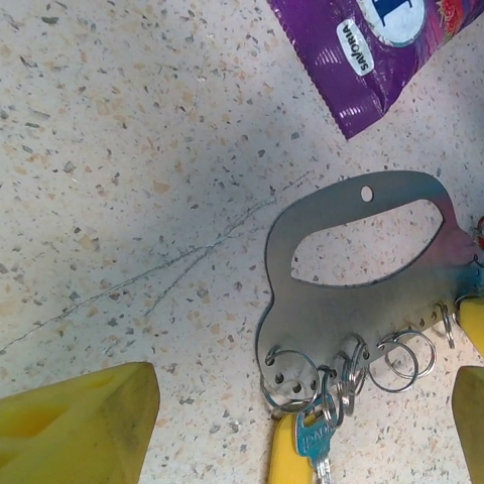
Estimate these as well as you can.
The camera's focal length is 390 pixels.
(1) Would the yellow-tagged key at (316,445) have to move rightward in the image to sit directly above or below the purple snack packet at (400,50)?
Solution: yes
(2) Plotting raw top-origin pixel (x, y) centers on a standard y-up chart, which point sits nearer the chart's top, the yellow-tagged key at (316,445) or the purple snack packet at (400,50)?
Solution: the yellow-tagged key
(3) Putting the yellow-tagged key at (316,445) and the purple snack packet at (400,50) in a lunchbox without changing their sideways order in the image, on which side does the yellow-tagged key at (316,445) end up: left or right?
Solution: left
